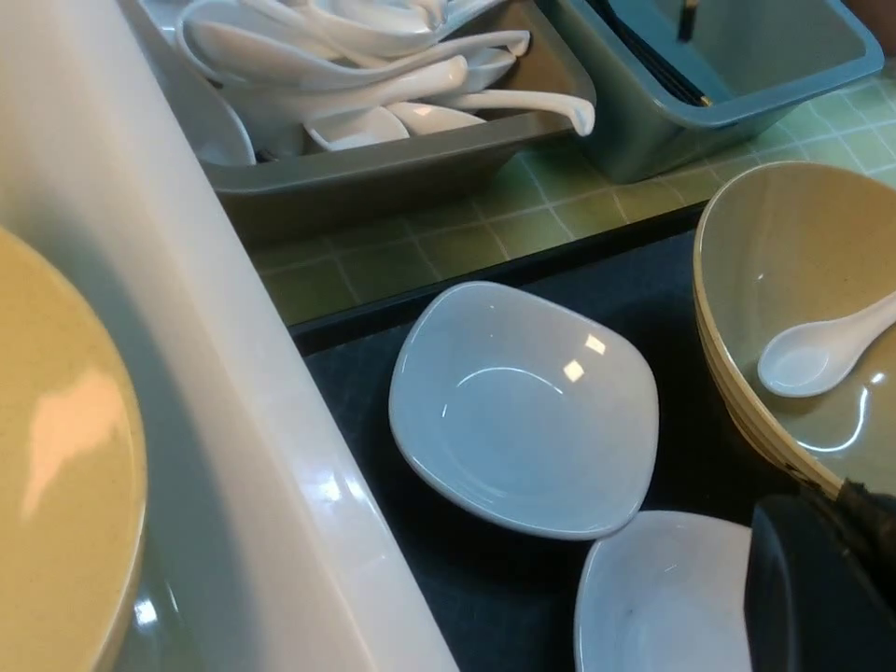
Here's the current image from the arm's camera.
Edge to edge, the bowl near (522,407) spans 12.9 cm.
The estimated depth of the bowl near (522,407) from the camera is 42.1 cm.
